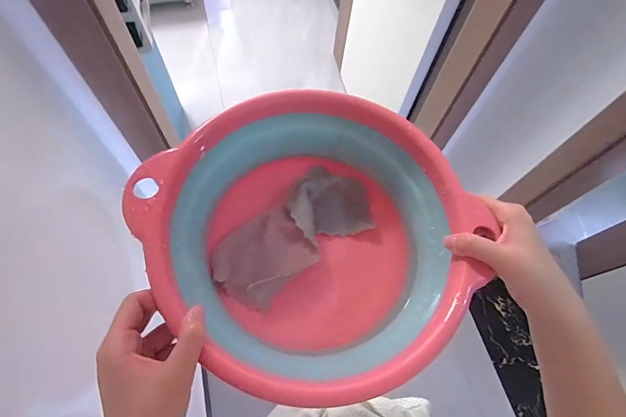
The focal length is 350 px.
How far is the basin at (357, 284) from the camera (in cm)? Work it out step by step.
Edge pixels: (207, 122), (417, 375)
Actual span ≈ 30.6 cm
Span in pixels = √((417 - 207)² + (375 - 122)²) = 329 px
Distance = focal length × actual span / span in pixels = 350 × 30.6 / 329 = 32.6 cm
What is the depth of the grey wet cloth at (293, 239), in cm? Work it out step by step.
Edge pixels: (219, 291), (362, 183)
Actual span ≈ 18.2 cm
Span in pixels = √((362 - 219)² + (291 - 183)²) = 179 px
Distance = focal length × actual span / span in pixels = 350 × 18.2 / 179 = 35.6 cm
